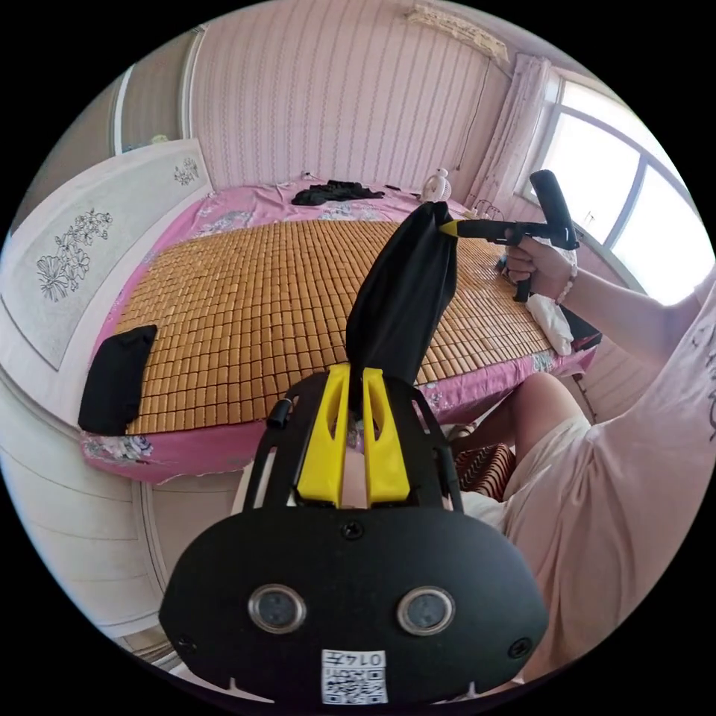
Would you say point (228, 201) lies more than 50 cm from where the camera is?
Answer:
Yes
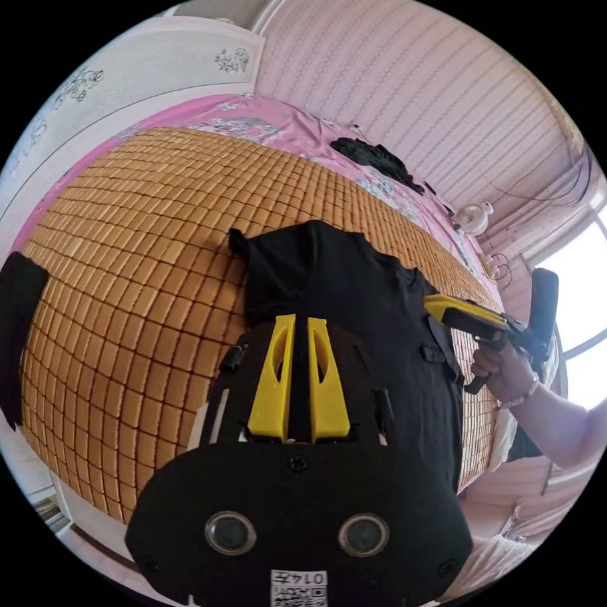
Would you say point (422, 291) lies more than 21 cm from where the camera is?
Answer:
Yes
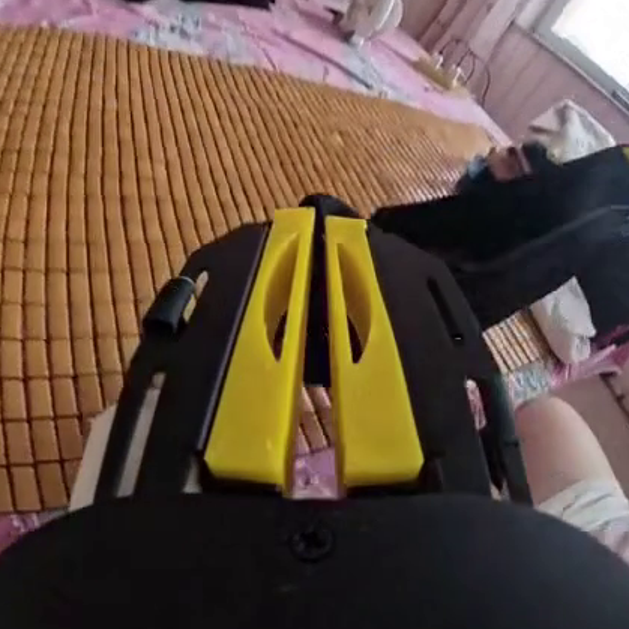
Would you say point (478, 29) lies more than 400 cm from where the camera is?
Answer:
No
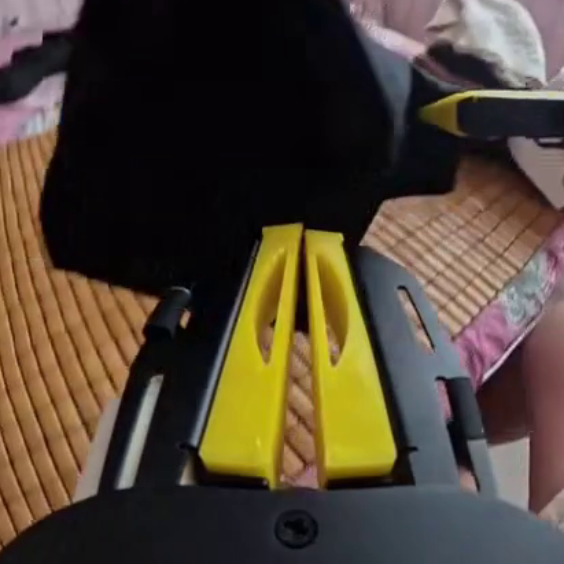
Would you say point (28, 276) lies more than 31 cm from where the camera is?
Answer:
Yes
